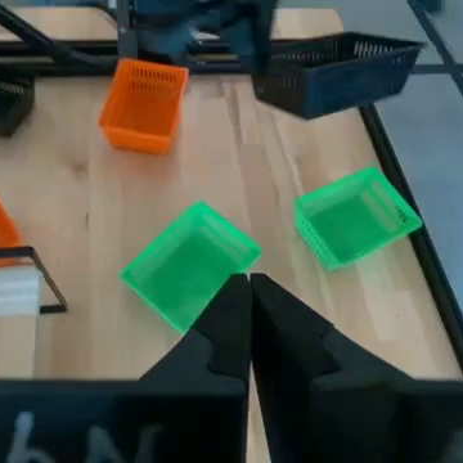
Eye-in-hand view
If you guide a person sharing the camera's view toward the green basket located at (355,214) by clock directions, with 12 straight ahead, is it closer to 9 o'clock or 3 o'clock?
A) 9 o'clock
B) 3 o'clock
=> B
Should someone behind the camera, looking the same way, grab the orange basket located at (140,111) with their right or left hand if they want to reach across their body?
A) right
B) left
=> A
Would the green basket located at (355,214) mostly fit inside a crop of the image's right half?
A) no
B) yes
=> B
